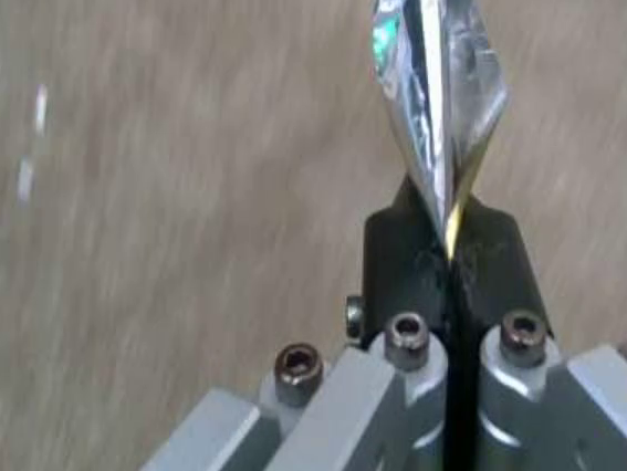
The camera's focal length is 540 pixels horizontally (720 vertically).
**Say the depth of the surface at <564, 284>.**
32.0 cm

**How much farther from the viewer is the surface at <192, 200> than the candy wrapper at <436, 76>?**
18.9 cm

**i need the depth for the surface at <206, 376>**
26.7 cm

